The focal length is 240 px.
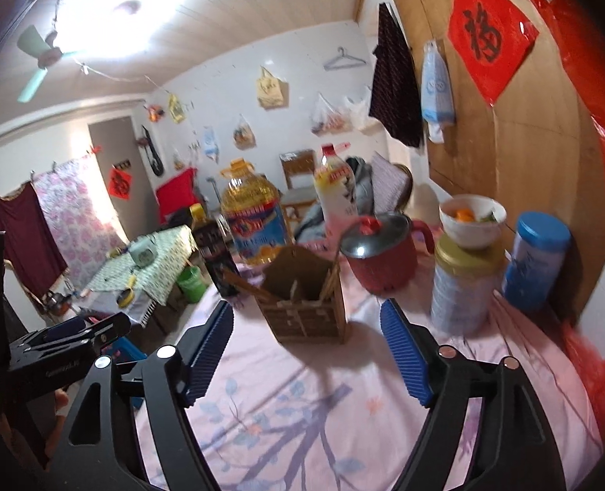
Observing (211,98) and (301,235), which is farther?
(211,98)

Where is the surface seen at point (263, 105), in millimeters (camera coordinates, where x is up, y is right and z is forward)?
(1453, -416, 2178)

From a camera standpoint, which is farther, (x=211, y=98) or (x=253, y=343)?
(x=211, y=98)

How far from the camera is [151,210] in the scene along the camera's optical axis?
272.8cm

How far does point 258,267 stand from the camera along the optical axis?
0.694 metres

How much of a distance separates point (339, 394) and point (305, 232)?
0.970 m

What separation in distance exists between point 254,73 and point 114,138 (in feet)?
6.119

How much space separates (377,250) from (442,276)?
143 millimetres

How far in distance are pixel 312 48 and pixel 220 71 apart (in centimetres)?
103.6

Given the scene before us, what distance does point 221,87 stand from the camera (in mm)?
2162

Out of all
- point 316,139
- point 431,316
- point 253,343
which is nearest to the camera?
point 431,316

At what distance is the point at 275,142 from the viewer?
2449 millimetres

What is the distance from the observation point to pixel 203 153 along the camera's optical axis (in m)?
2.586

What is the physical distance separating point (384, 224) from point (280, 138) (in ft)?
7.409

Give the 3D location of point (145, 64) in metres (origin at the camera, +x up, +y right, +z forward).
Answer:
(1.669, -1.475, 1.396)

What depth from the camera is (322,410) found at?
0.328 meters

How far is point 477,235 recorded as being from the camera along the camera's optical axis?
10.94 inches

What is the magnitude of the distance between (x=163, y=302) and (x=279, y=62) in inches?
98.18

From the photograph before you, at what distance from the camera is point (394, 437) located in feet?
0.826

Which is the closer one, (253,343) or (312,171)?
(253,343)

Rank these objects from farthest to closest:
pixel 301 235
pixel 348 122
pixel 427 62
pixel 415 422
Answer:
pixel 348 122
pixel 301 235
pixel 427 62
pixel 415 422

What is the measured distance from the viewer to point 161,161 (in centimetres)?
265.2

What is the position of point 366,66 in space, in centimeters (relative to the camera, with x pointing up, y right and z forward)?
(180.2, 63.8, 188.0)
